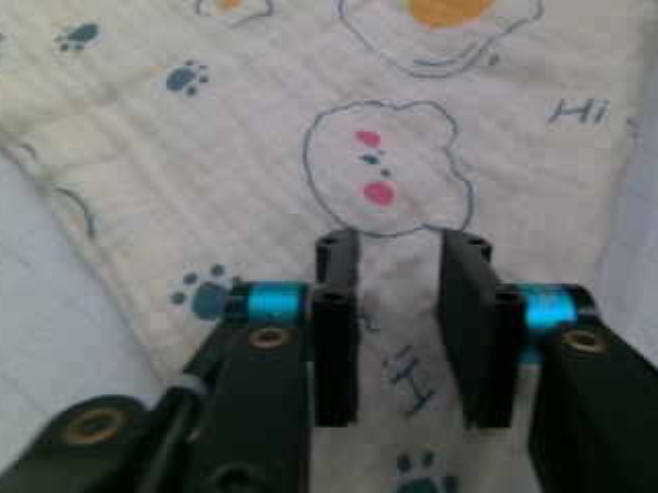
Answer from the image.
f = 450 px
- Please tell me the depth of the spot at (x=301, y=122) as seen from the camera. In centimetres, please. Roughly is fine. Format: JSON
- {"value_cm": 14}
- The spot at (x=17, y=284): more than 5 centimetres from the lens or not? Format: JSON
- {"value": true}
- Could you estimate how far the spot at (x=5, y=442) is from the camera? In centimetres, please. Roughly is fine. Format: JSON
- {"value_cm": 10}
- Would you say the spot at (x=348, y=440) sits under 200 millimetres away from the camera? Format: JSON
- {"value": true}
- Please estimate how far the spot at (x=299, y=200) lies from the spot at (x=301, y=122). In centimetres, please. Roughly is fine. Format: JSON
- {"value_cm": 3}
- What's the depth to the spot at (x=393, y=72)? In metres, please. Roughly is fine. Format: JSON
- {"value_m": 0.16}
